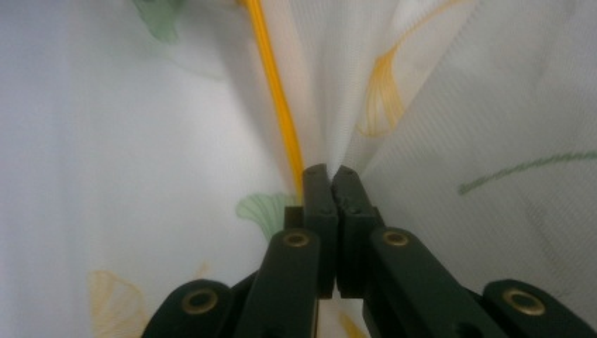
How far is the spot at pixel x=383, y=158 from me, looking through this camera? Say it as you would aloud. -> Thirteen centimetres.
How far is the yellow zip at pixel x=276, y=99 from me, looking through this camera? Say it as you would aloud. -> Fourteen centimetres.
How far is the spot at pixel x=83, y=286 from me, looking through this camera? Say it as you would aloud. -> Eleven centimetres.
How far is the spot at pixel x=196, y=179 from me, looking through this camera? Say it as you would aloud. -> Thirteen centimetres.
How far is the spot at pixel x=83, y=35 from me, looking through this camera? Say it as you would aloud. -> Fifteen centimetres.
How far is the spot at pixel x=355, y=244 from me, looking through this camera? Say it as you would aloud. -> Eight centimetres.
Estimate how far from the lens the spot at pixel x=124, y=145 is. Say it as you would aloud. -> Thirteen centimetres.
